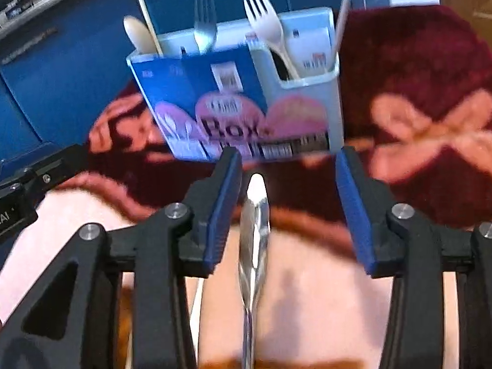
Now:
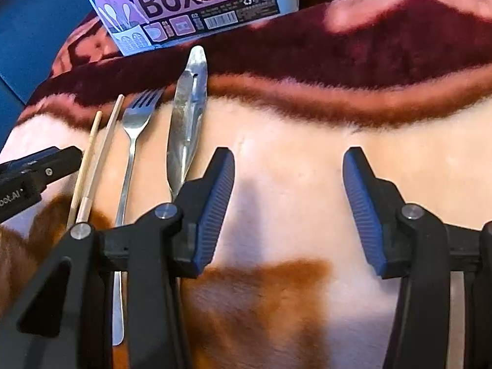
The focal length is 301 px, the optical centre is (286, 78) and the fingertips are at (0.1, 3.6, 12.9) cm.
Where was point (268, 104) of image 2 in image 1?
[323, 245]
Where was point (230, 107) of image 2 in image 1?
[291, 242]
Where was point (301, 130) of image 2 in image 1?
[350, 269]
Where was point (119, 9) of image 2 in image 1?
[180, 124]
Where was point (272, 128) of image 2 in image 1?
[326, 265]
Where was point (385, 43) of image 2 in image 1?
[417, 199]
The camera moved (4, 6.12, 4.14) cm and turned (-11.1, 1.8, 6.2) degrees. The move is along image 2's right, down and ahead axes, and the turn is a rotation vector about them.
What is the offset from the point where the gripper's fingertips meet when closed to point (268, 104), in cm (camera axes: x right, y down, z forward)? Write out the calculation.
In image 1: (323, 245)
Lens distortion: too large to triangulate
Depth by eye: about 16.6 cm
Right of the camera = (x - centre x) * depth / focal length = (268 - 286) * 16.6 / 301 = -1.0 cm
Down from the camera = (y - centre y) * depth / focal length = (104 - 78) * 16.6 / 301 = 1.4 cm
Offset = (right, down, depth) - fingertips = (-1.0, 1.4, 16.6) - (0.1, 3.6, 12.9) = (-1.1, -2.2, 3.7) cm
Between the fingers? no
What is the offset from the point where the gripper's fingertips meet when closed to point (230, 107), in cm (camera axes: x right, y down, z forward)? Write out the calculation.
In image 1: (291, 242)
Lens distortion: large, but it mostly cancels out here
Without the rotation = (291, 242) rotated by (11.1, -1.8, -6.2) degrees = (295, 172)
Disparity in x = 295 - 230 = 65 px
Pixels from centre = 295 - 286 = 9 px
Depth = (focal length * move right - pixels from centre * move ahead) / disparity = (301 * 4 - 9 * 4.14) / 65 = (1204 - 37.26) / 65 = 1166.74 / 65 = 17.9 cm
Right of the camera = (x - centre x) * depth / focal length = (230 - 286) * 17.9 / 301 = -3.3 cm
Down from the camera = (y - centre y) * depth / focal length = (107 - 78) * 17.9 / 301 = 1.7 cm
Offset = (right, down, depth) - fingertips = (-3.3, 1.7, 17.9) - (0.1, 3.6, 12.9) = (-3.4, -1.9, 5.0) cm
Between the fingers? no
